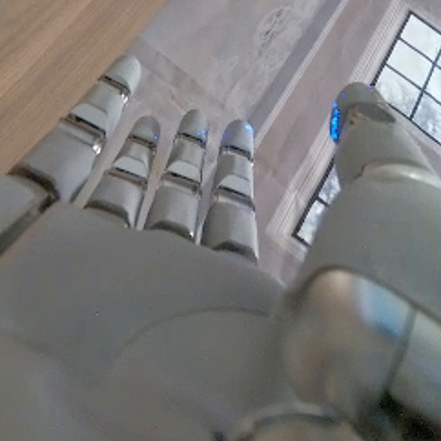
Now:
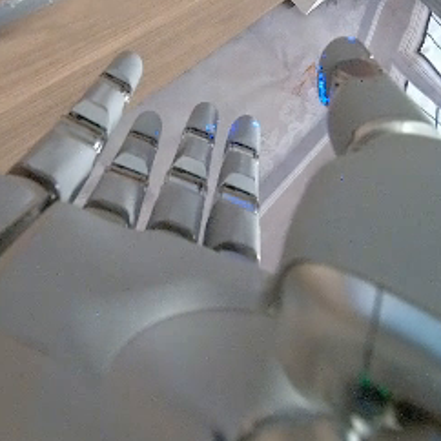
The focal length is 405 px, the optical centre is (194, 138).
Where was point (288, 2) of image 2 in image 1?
out of view
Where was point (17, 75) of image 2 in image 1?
out of view
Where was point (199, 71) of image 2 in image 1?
out of view
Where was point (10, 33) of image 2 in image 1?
out of view
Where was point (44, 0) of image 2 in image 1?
out of view
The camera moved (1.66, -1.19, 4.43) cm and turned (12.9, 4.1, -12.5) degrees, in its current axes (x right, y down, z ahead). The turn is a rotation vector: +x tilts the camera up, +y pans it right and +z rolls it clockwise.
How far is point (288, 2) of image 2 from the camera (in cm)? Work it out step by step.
Match in image 1: out of view, so can't triangulate
Estimated depth ≈ 70.5 cm
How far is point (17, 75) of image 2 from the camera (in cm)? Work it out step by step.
Match in image 1: out of view, so can't triangulate
Estimated depth ≈ 26.8 cm
